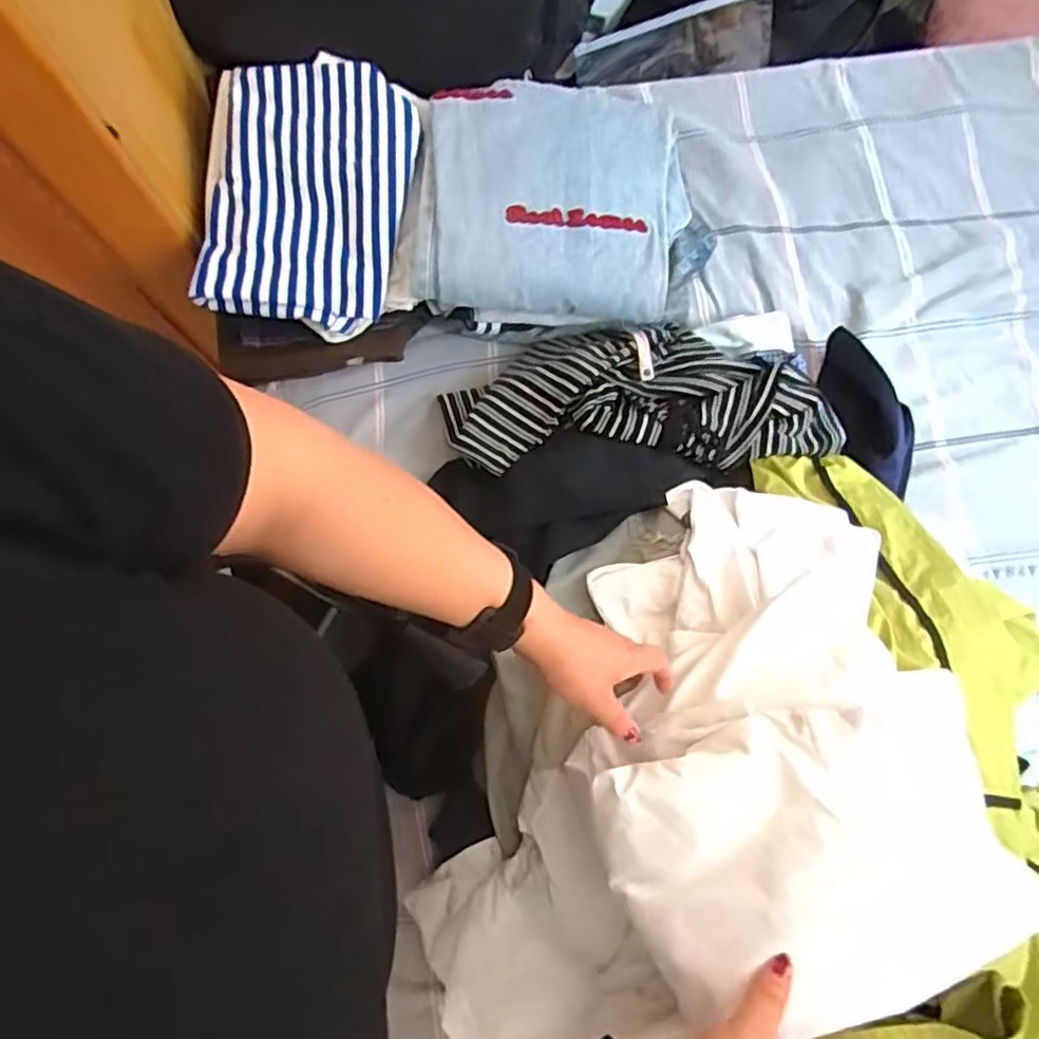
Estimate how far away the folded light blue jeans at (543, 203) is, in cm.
73.8
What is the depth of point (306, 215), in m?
0.668
